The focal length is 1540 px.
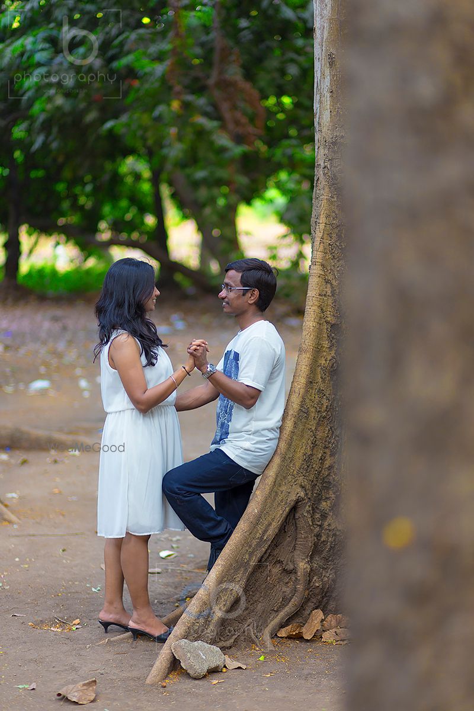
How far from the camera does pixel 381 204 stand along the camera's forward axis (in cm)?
248

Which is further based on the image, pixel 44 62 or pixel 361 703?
pixel 44 62

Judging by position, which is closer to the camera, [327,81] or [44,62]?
[327,81]

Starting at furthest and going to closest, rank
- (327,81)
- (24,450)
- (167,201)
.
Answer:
(167,201) > (24,450) > (327,81)

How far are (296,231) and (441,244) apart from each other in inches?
874

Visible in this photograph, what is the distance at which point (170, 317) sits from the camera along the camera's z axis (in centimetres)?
2747

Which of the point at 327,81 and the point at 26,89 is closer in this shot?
the point at 327,81

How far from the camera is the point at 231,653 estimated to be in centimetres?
716

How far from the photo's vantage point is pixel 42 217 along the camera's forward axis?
3287 cm

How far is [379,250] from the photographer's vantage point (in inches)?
97.4

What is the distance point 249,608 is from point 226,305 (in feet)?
4.80

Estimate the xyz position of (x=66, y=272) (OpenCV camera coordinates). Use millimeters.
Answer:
(-3855, -1884, 34812)

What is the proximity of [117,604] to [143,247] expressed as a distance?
23763 millimetres

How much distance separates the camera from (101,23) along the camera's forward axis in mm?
23969

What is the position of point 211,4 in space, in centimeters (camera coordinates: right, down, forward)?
(-39, -551, 2412)

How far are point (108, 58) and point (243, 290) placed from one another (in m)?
18.6

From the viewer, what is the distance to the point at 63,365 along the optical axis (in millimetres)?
20484

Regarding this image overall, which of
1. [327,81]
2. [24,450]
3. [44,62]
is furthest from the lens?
[44,62]

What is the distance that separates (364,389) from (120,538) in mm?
5230

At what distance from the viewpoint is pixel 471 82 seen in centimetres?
247

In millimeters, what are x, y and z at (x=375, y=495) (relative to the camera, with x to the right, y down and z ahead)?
(229, 231, 2537)

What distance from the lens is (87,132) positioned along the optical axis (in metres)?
27.3

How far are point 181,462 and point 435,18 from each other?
5.40 meters
